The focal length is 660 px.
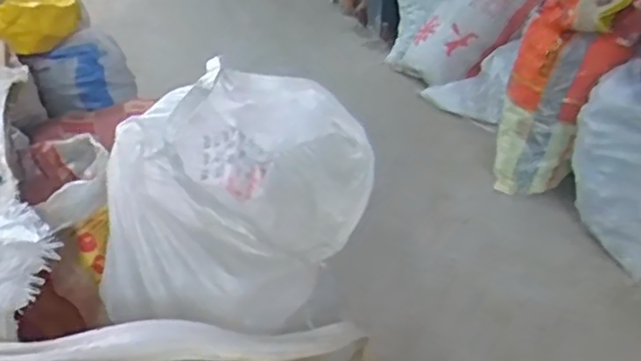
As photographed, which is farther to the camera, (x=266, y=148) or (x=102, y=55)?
(x=102, y=55)

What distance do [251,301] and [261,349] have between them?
8.9 cm

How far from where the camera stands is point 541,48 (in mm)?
1457

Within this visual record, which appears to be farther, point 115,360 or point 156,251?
point 156,251

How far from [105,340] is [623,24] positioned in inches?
47.44

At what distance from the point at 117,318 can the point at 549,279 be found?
97.9 centimetres

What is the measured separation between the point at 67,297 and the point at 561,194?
3.668 feet

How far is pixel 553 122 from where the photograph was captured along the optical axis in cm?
152.5

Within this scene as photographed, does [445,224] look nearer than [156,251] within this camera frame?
No

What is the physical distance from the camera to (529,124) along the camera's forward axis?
1.513 metres

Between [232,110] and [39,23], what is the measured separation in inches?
27.36

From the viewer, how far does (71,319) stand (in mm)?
1046

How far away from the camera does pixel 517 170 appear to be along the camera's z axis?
154.5 cm

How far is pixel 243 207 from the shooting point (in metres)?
0.877

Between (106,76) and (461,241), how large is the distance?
37.19 inches

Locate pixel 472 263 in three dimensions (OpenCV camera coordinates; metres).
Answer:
(0.349, 0.190, 1.506)

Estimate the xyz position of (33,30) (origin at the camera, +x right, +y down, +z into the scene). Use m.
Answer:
(-0.622, -0.326, 1.424)

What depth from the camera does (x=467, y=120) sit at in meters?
1.950

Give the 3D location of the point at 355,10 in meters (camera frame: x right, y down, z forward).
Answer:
(0.130, -0.638, 2.459)

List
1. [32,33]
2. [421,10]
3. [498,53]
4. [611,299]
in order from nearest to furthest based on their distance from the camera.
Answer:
1. [611,299]
2. [32,33]
3. [498,53]
4. [421,10]

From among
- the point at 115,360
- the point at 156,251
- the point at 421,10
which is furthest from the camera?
the point at 421,10

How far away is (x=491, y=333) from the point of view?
1238 mm

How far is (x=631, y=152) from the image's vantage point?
1280mm
